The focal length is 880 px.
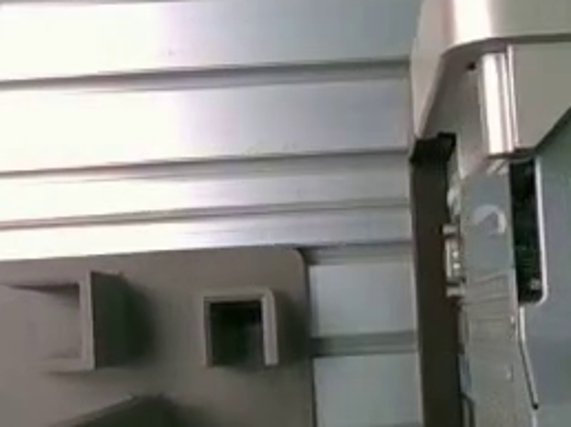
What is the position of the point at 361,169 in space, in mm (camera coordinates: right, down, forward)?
(34, -19, 383)

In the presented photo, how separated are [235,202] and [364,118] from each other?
66mm

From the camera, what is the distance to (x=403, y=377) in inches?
14.58

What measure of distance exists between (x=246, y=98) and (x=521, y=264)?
19.6cm

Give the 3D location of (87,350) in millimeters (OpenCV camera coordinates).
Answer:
(-74, 52, 337)

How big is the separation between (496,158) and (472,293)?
9.2 centimetres

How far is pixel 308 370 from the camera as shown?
369 millimetres

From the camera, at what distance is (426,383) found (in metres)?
0.353

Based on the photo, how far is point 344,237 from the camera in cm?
38.0

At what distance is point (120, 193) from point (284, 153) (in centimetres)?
7.3

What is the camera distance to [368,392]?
37.1 cm

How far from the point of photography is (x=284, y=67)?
391 millimetres

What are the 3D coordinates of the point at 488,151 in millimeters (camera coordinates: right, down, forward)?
(52, -16, 223)

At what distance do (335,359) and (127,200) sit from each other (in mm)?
113

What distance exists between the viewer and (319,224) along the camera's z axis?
1.253 feet

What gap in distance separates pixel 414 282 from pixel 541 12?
0.166 metres

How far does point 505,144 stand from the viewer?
0.713 ft

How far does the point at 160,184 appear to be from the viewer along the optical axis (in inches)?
15.36
